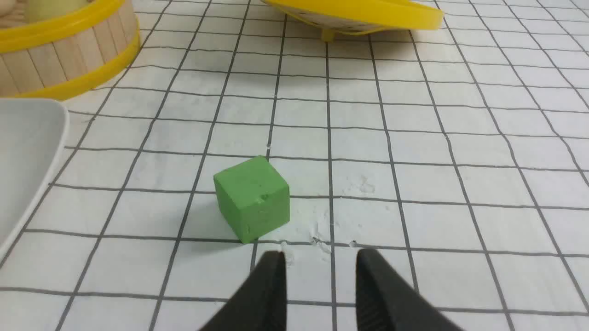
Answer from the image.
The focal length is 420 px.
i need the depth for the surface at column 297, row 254 It's roughly 260 mm from the lens.
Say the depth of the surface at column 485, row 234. It's about 276 mm away.
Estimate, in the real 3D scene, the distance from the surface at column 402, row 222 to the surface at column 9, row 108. It comes to 300 mm.
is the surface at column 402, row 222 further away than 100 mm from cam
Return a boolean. true
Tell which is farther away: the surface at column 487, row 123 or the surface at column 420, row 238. I'd go with the surface at column 487, row 123.
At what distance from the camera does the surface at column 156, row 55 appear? 426 mm from the camera.
